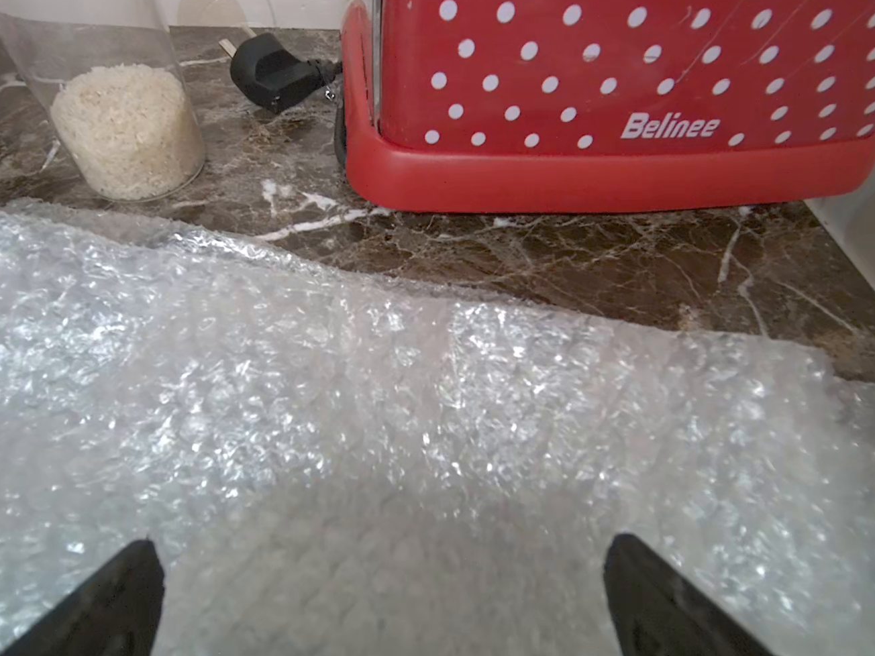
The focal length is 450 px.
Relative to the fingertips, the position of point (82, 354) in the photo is higher.
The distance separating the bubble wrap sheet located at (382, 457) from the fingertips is 3cm.
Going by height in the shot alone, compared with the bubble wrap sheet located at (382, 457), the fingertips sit lower.
